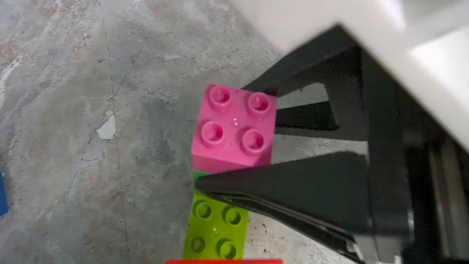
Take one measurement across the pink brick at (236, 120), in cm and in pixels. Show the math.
Physical size ≈ 3.3 cm
Endpoints: (228, 170), (241, 90)
Size in the image = √((241 − 228)² + (170 − 90)²) = 81 px
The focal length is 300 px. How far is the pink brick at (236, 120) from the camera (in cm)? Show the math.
Depth = focal length × physical size ÷ size in the image = 300 × 3.3 ÷ 81 = 12.2 cm
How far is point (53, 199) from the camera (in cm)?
21.7
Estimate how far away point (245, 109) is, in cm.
12.6
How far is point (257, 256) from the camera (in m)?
0.20
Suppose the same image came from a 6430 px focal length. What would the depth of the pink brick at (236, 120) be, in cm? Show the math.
Depth = focal length × physical size ÷ size in the image = 6430 × 3.3 ÷ 81 = 262.0 cm
